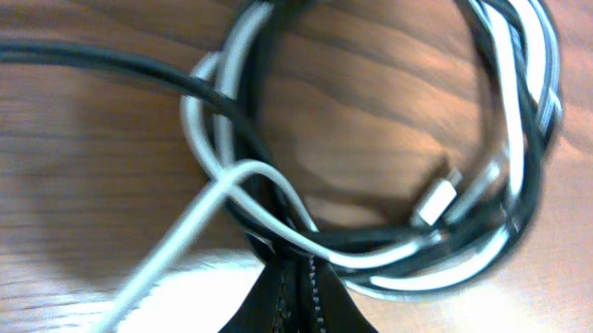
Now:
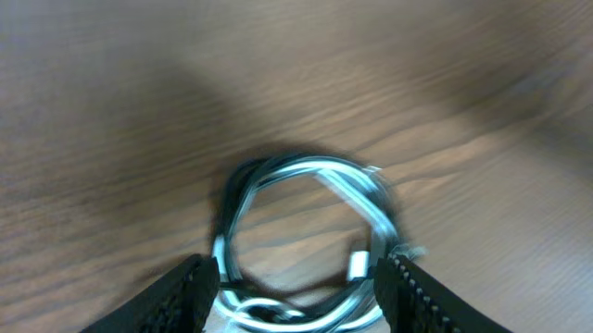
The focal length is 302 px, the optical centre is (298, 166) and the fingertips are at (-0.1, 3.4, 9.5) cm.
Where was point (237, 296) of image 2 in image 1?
[234, 140]
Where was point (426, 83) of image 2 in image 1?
out of view
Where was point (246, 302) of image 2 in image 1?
[250, 163]
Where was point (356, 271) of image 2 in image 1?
[428, 211]
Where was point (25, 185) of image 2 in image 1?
out of view
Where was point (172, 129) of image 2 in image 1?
out of view
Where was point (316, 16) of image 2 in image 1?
out of view
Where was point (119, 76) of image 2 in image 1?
out of view
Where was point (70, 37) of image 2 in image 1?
out of view
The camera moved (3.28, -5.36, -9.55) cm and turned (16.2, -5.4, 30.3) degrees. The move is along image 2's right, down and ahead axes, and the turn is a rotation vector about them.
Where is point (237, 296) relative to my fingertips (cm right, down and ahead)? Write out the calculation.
Same point in image 1: (234, 140)
Lens distortion: small
With the camera's turn undone = (234, 140) rotated by (-16.2, 5.4, -30.3) degrees = (279, 251)
Shift in y = 251 - 296 = -45 px
Pixels from centre = 251 - 166 = 85 px
Depth = (focal length * move down - pixels from centre * move ahead) / shift = (302 * (-5.36) - 85 * (-9.55)) / (-45) = (-1618.72 - (-811.75)) / (-45) = -806.97 / (-45) = 17.9 cm
Right of the camera = (x - centre x) * depth / focal length = (237 - 298) * 17.9 / 302 = -3.6 cm
Down from the camera = (y - centre y) * depth / focal length = (296 - 166) * 17.9 / 302 = 7.7 cm
Offset = (right, down, depth) - fingertips = (-3.6, 7.7, 17.9) - (-0.1, 3.4, 9.5) = (-3.5, 4.3, 8.4) cm
Between the fingers? no
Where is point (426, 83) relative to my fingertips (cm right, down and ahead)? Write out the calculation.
Same point in image 1: out of view, so can't triangulate
Depth ≈ 25.9 cm
Right of the camera = (x - centre x) * depth / focal length = (426 - 298) * 25.9 / 302 = 11.0 cm
Down from the camera = (y - centre y) * depth / focal length = (83 - 166) * 25.9 / 302 = -7.1 cm
Offset = (right, down, depth) - fingertips = (11.0, -7.1, 25.9) - (-0.1, 3.4, 9.5) = (11.1, -10.5, 16.4) cm
Between the fingers? no
